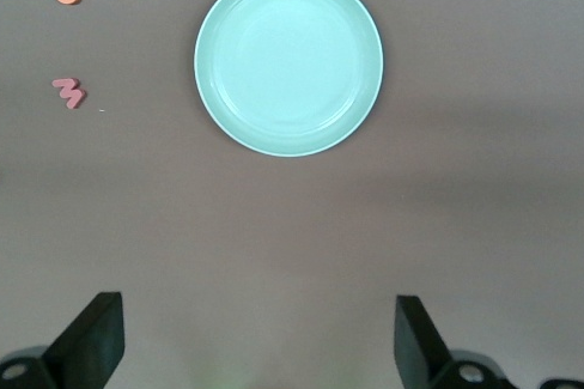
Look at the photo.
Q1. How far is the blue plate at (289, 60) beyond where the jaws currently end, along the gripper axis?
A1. 0.36 m

